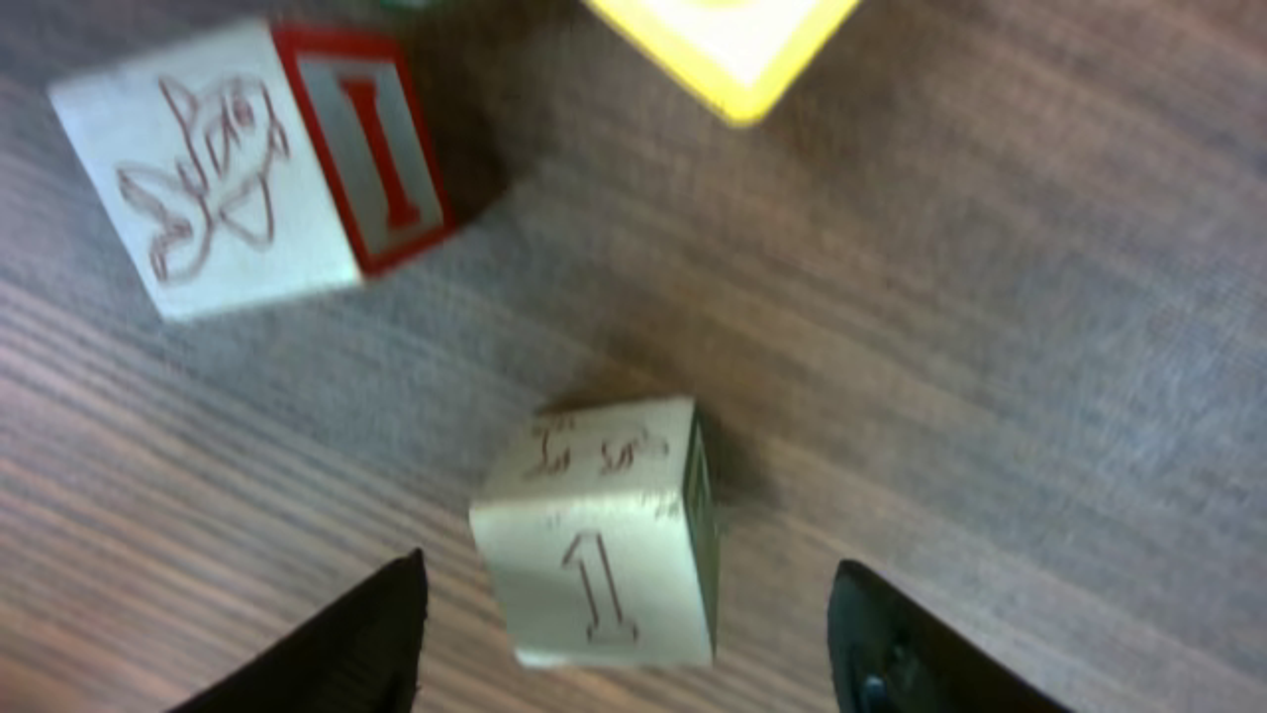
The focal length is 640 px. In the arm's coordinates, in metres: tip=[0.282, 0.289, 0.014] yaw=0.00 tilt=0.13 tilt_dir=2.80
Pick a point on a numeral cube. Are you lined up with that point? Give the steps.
Numeral cube: at (596, 535)
Spot straight below the gripper: (626, 590)
Error right in the image ≈ -0.003 m
Error up in the image ≈ 0.014 m
Image right, in the arm's axes = (cos(yaw), sin(yaw)) = (cos(0.00), sin(0.00)) = (1.000, 0.000)
Image up, in the arm's axes = (-sin(yaw), cos(yaw)) = (0.000, 1.000)
Move = error right * image right + error up * image up = -0.003 * (1.000, 0.000) + 0.014 * (0.000, 1.000) = (-0.003, 0.014) m
Goal = tip + move = (0.282, 0.289) + (-0.003, 0.014) = (0.279, 0.303) m
Distance to move = sqrt((-0.003)^2 + 0.014^2) = 0.014 m
Lined up (within 0.02 m)? 0.014 < 0.02, so yes
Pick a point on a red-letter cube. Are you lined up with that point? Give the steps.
Red-letter cube: at (248, 159)
Spot straight below the gripper: (626, 590)
Error right in the image ≈ -0.042 m
Error up in the image ≈ 0.061 m
Image right, in the arm's axes = (cos(yaw), sin(yaw)) = (cos(0.00), sin(0.00)) = (1.000, 0.000)
Image up, in the arm's axes = (-sin(yaw), cos(yaw)) = (0.000, 1.000)
Move = error right * image right + error up * image up = -0.042 * (1.000, 0.000) + 0.061 * (0.000, 1.000) = (-0.042, 0.061) m
Goal = tip + move = (0.282, 0.289) + (-0.042, 0.061) = (0.240, 0.350) m
Distance to move = sqrt((-0.042)^2 + 0.061^2) = 0.074 m
Lined up (within 0.02 m)? 0.074 >= 0.02, so no
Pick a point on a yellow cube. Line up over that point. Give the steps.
Yellow cube: at (723, 42)
Spot straight below the gripper: (626, 590)
Error right in the image ≈ 0.010 m
Error up in the image ≈ 0.072 m
Image right, in the arm's axes = (cos(yaw), sin(yaw)) = (cos(0.00), sin(0.00)) = (1.000, 0.000)
Image up, in the arm's axes = (-sin(yaw), cos(yaw)) = (0.000, 1.000)
Move = error right * image right + error up * image up = 0.010 * (1.000, 0.000) + 0.072 * (0.000, 1.000) = (0.010, 0.072) m
Goal = tip + move = (0.282, 0.289) + (0.010, 0.072) = (0.292, 0.361) m
Distance to move = sqrt(0.010^2 + 0.072^2) = 0.073 m
Already lined up (within 0.02 m)? 0.073 >= 0.02, so no
